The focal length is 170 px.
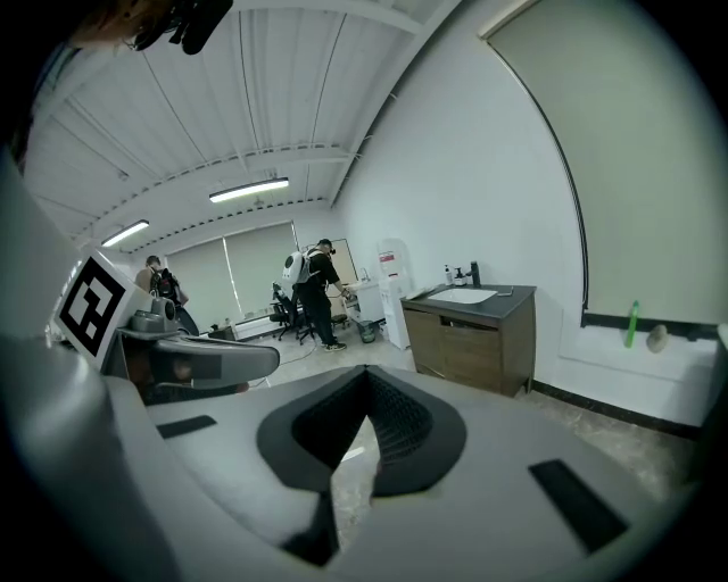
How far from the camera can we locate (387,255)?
196.0cm

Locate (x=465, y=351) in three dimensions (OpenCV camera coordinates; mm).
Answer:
(522, 352, 810)

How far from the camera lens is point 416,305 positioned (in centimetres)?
115.7

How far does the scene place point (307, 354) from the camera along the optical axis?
7.879ft

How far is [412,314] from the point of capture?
124.6 centimetres

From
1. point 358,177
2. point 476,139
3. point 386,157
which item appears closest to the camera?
point 476,139

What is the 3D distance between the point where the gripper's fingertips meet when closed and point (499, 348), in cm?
83.5

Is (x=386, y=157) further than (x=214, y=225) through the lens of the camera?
No

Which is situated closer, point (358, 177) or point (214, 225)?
point (358, 177)

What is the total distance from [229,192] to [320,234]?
239.5cm

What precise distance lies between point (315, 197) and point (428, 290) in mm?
3752

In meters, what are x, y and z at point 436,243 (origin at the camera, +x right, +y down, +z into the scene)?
(0.618, -0.376, 1.464)

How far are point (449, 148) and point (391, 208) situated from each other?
98.9 cm

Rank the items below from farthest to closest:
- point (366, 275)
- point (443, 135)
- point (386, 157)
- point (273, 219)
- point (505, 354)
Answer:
point (273, 219) > point (366, 275) > point (386, 157) > point (443, 135) > point (505, 354)

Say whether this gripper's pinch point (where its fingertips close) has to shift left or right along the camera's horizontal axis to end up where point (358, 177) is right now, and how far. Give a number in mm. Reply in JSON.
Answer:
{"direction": "left", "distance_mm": 129}

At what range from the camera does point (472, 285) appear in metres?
1.157

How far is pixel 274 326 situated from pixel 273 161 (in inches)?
132.33

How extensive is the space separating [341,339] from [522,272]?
253.4 cm

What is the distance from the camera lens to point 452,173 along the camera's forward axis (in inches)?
42.56

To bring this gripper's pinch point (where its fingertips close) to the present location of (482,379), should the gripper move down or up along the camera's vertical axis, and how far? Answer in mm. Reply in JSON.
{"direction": "down", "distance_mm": 436}

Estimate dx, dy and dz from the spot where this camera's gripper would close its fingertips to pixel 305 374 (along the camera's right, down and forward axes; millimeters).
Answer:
(-729, 1006, 1746)

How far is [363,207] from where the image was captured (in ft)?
8.663

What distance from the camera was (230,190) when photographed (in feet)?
6.031

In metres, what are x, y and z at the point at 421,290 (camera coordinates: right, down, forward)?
(0.415, 0.037, 1.289)

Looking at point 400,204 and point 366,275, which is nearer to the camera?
point 400,204

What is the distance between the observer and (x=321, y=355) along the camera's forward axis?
7.586ft

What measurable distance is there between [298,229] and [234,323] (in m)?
2.820
